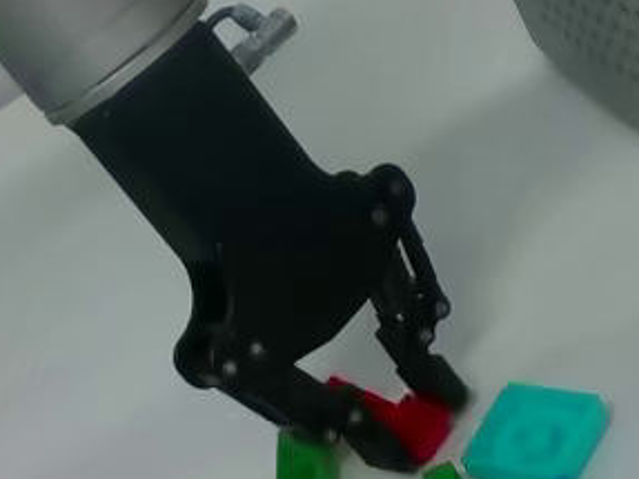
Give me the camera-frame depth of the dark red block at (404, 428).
~42 cm
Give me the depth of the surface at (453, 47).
~61 cm
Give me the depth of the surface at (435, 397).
~43 cm
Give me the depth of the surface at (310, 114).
~63 cm
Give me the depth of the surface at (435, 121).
~58 cm
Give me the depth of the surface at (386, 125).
~59 cm
